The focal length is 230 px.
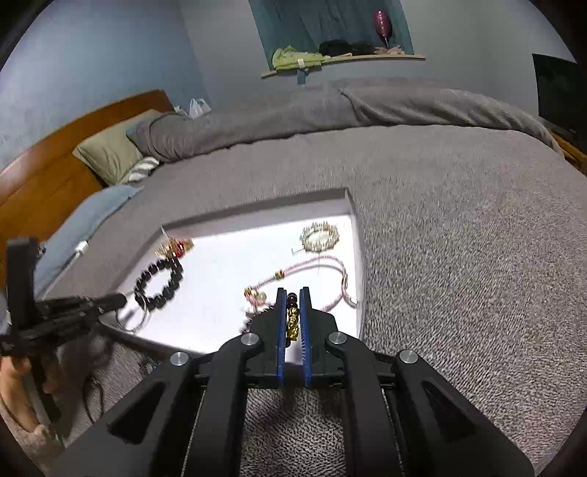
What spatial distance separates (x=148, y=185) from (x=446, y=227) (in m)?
0.937

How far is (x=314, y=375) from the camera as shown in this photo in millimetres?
61

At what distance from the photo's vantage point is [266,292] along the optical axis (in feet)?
0.650

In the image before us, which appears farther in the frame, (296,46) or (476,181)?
(296,46)

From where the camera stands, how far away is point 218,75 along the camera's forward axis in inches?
71.64

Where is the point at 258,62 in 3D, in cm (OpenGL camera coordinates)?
(-31.4, 175.5, -169.8)

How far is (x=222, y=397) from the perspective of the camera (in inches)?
1.88

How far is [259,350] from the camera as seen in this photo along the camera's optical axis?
7.3 centimetres

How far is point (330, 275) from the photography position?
0.192m

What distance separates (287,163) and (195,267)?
307mm

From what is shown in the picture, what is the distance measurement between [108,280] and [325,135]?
61.9 cm

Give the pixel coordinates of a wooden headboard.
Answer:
(44, 184)

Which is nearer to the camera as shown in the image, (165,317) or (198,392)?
(198,392)

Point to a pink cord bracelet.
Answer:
(312, 270)

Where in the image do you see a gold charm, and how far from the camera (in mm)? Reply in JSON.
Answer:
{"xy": [292, 323], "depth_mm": 114}

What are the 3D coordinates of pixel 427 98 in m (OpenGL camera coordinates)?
(0.407, 0.425, -0.480)

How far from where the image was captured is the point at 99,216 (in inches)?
23.18

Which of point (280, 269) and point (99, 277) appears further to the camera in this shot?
point (99, 277)

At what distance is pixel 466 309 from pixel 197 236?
333 mm

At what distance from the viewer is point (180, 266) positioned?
0.261m
